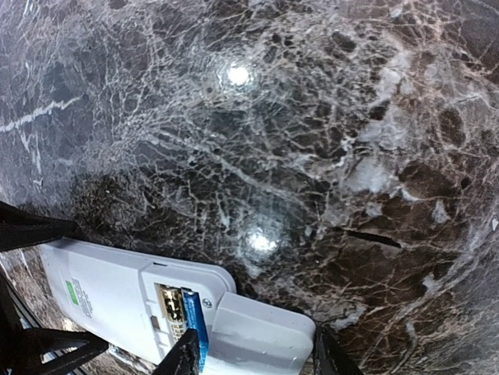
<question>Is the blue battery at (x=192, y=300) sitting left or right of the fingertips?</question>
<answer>left</answer>
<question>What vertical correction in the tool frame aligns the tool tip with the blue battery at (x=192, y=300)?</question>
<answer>up 0.013 m</answer>
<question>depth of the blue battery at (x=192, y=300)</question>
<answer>around 0.096 m</answer>
